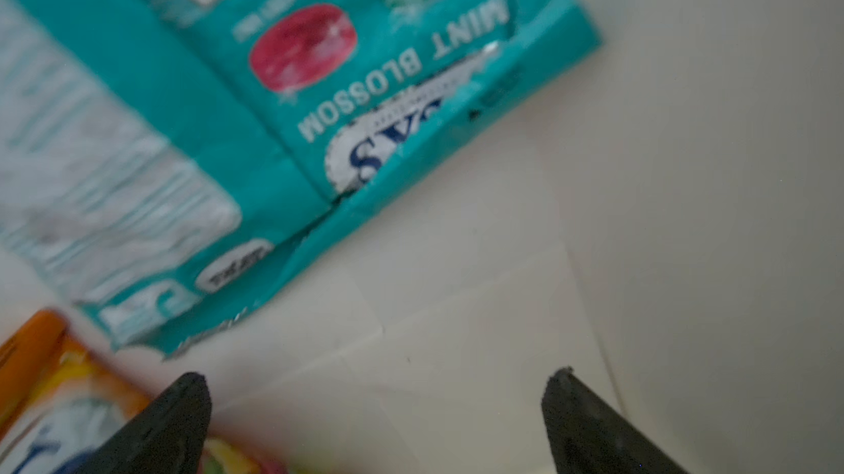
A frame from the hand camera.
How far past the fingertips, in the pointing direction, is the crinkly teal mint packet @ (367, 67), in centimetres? 1.3
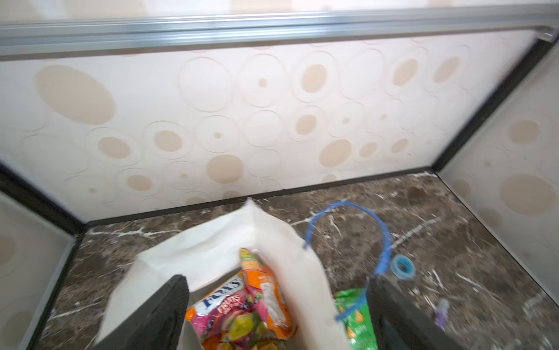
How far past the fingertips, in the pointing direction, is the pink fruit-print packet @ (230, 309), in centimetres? 15.5
